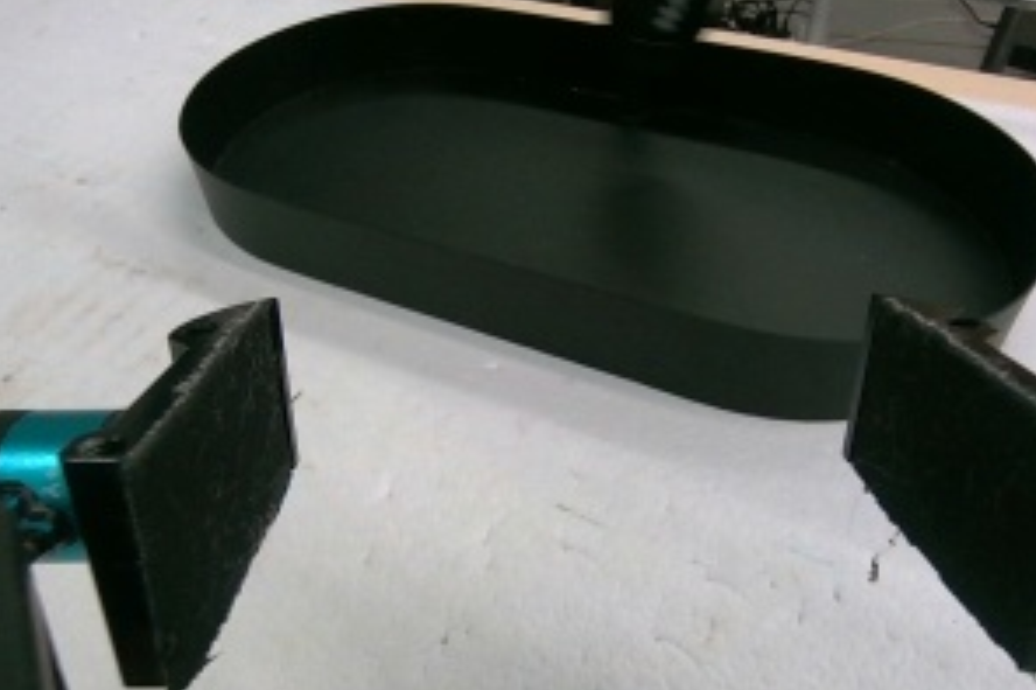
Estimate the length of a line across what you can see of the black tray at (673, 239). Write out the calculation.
Actual span ≈ 28.8 cm
Edges: (182, 117), (1026, 286)
Span in the image = √((1026 - 182)² + (286 - 117)²) = 861 px
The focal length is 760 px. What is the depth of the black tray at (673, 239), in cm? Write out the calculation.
Depth = focal length × actual span / span in the image = 760 × 28.8 / 861 = 25.4 cm
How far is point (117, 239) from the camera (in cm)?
27.1
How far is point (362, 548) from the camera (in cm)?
18.0
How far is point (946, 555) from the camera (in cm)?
9.0
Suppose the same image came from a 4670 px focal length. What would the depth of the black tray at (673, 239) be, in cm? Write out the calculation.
Depth = focal length × actual span / span in the image = 4670 × 28.8 / 861 = 156.2 cm
